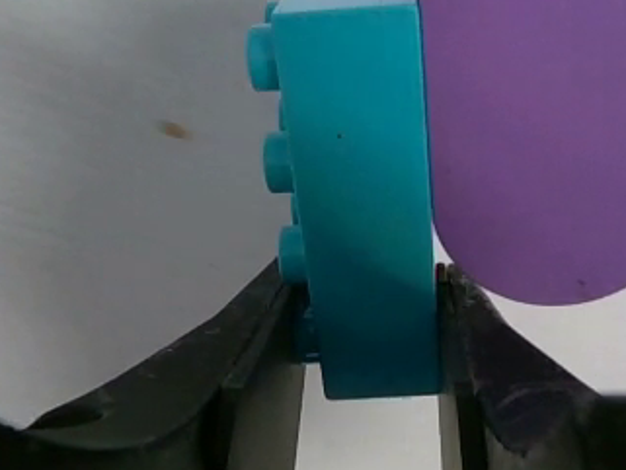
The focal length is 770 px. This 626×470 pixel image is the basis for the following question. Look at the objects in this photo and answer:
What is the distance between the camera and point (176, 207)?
197 mm

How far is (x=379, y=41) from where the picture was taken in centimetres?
9.7

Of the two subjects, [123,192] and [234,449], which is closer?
[234,449]

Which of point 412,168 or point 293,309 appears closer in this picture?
point 412,168

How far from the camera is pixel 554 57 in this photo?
0.096m

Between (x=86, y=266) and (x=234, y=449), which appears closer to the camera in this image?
(x=234, y=449)

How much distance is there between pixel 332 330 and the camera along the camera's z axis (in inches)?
4.82

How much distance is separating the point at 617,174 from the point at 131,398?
0.069 m

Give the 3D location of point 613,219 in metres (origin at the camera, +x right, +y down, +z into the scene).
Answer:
(0.043, -0.002, 0.107)

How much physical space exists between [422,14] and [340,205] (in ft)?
0.096

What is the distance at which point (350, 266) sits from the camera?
0.379ft

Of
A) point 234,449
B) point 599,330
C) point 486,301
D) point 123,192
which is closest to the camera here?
point 234,449

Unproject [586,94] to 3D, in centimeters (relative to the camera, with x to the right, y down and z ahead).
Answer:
(3.6, -1.9, 9.8)

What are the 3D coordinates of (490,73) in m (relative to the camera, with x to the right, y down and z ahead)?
(0.024, -0.021, 0.099)

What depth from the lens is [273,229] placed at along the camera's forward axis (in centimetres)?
20.3

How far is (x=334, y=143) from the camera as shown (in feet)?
0.343

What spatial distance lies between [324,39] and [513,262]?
4.4 centimetres

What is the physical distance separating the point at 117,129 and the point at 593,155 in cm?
12.1

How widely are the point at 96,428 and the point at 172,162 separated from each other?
125 mm

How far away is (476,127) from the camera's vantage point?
0.338 feet

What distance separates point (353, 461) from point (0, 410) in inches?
3.92

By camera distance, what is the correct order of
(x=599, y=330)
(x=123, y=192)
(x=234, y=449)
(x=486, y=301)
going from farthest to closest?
1. (x=599, y=330)
2. (x=123, y=192)
3. (x=486, y=301)
4. (x=234, y=449)

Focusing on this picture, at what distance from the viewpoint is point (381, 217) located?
0.110 m
